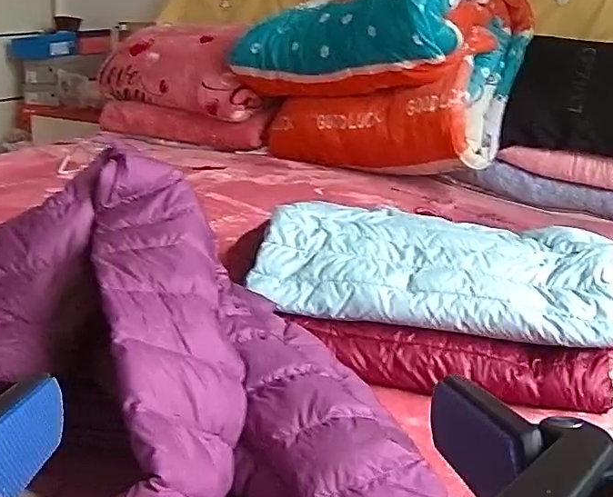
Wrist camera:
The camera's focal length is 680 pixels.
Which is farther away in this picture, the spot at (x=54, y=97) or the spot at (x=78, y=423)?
Of the spot at (x=54, y=97) and the spot at (x=78, y=423), the one farther from the camera is the spot at (x=54, y=97).
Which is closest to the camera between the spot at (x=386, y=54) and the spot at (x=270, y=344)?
Of the spot at (x=386, y=54) and the spot at (x=270, y=344), the one in front from the camera's view is the spot at (x=270, y=344).
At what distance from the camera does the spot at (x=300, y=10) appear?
From where the picture was taken, the spot at (x=300, y=10) is about 1.65 m away.
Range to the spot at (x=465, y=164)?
Measured from the camera, the spot at (x=465, y=164) is 1.43 m away.
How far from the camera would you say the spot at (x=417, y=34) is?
The range from the camera to the spot at (x=417, y=34) is 1.34 m.
